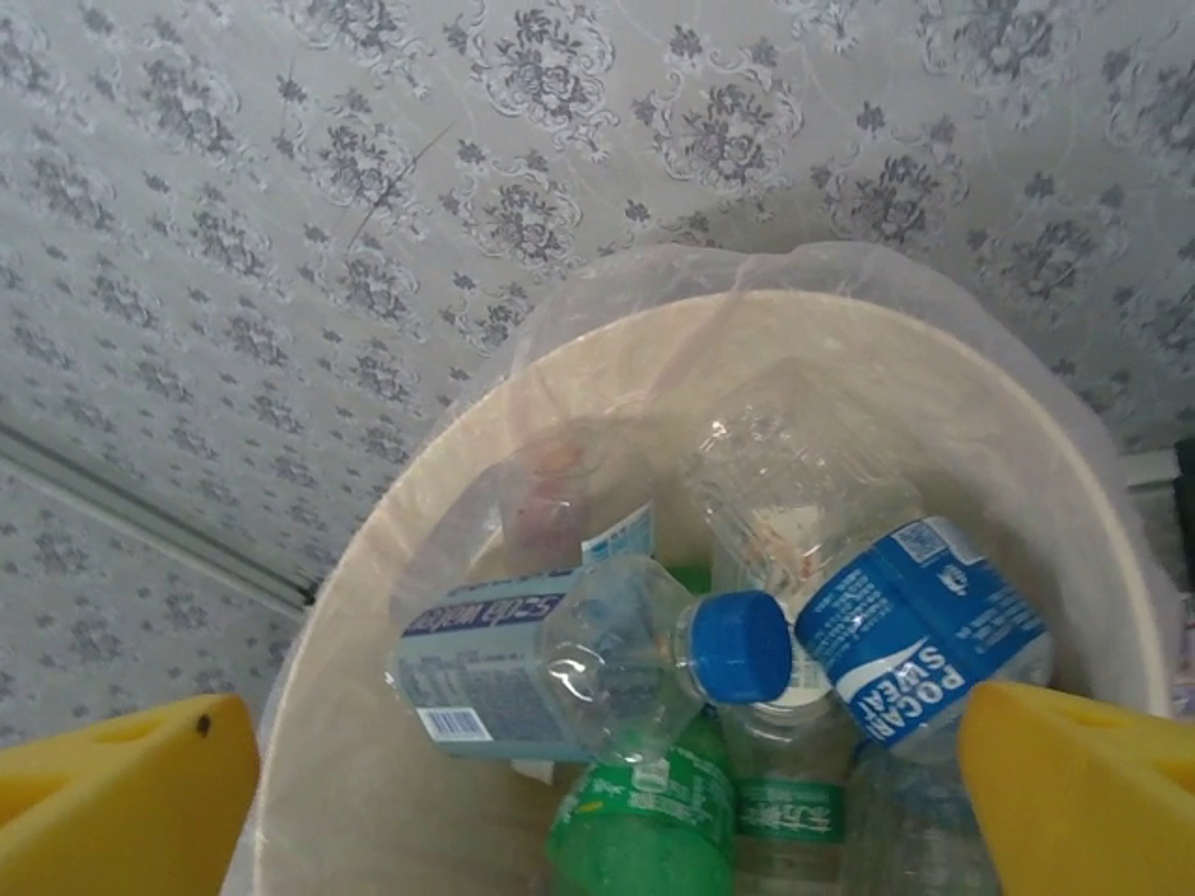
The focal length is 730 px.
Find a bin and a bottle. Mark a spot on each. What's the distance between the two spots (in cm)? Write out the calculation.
Bin: at (654, 335), depth ~ 28.0 cm
Bottle: at (583, 663), depth ~ 22.5 cm
Difference in the image plane ~ 11.3 cm
Depth difference = 28.0 - 22.5 = 5.5 cm
Total distance = sqrt(difference in the image plane**2 + depth difference**2) = sqrt(11.3**2 + 5.5**2) = 12.6 cm
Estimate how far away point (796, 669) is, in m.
0.26
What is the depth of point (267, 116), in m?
0.35
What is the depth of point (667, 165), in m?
0.35
